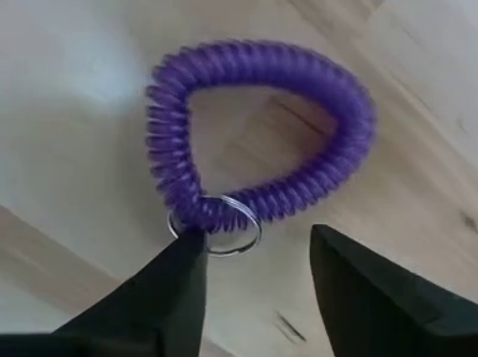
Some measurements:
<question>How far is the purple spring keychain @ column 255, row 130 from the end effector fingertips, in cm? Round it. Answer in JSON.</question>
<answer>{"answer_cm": 3}</answer>
